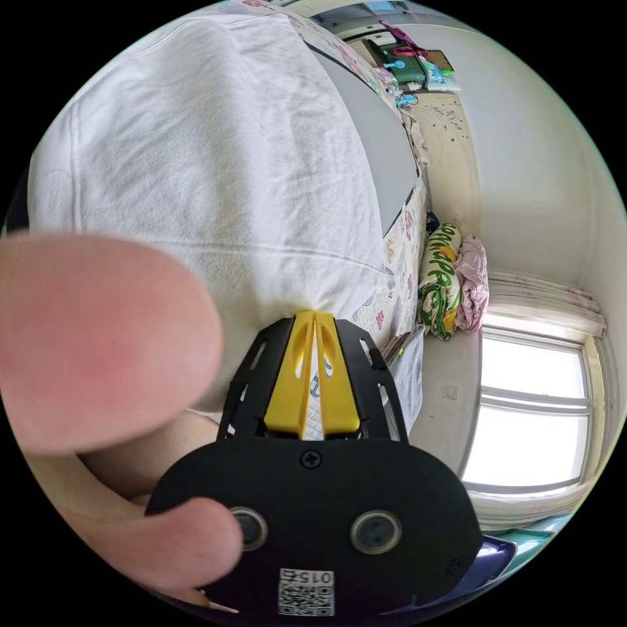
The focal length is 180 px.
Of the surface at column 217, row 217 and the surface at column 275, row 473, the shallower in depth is the surface at column 275, row 473.
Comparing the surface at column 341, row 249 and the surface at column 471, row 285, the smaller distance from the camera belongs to the surface at column 341, row 249.
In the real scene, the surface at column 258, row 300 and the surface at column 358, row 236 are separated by 202 mm, point to point.
